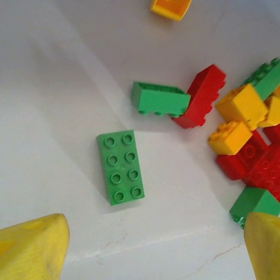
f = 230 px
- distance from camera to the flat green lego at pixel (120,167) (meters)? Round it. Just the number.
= 0.20
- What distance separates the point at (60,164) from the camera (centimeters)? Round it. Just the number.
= 21
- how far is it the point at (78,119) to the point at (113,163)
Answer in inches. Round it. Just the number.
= 2
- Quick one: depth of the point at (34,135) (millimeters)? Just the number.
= 203
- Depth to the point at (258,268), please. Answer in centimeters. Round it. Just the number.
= 8
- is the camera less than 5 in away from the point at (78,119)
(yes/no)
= No.
